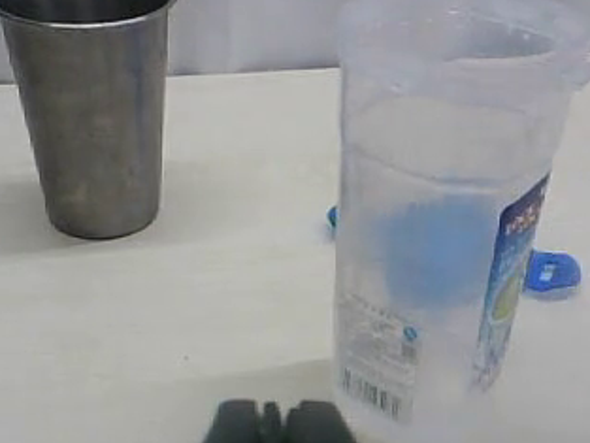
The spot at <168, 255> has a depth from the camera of 483 mm.
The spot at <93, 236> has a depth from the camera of 491 mm.
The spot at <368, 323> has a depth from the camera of 333 mm.
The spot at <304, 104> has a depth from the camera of 652 mm.
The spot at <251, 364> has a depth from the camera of 409 mm.
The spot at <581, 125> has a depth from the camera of 635 mm.
